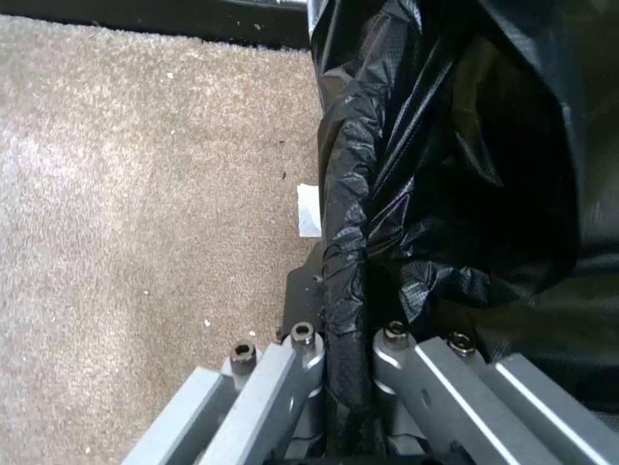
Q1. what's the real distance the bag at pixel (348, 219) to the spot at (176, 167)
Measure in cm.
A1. 34.1

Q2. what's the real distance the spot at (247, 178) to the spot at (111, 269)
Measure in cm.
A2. 16.7

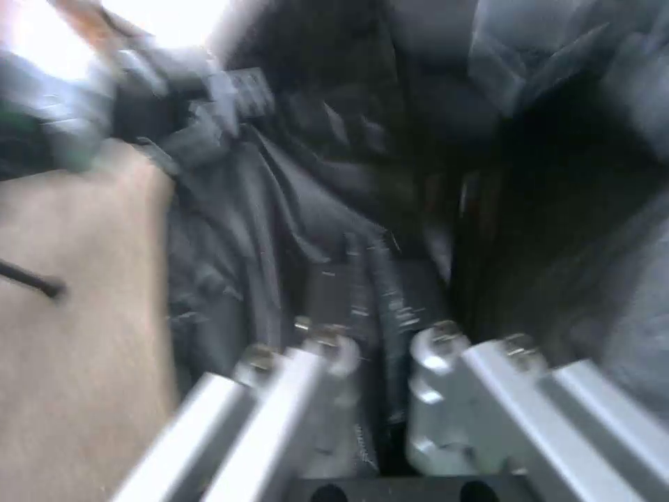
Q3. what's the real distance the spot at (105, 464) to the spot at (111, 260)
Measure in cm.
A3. 31.6

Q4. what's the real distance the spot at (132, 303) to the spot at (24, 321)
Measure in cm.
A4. 20.9

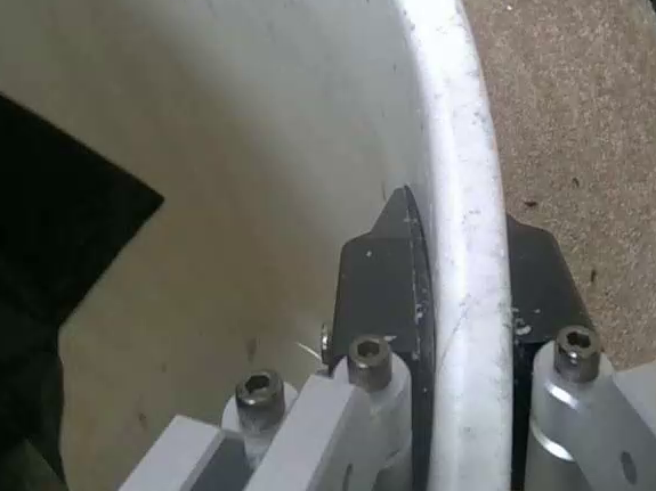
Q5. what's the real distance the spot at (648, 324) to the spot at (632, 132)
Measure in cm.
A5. 11.2

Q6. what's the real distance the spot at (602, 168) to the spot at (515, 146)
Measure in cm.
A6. 6.3

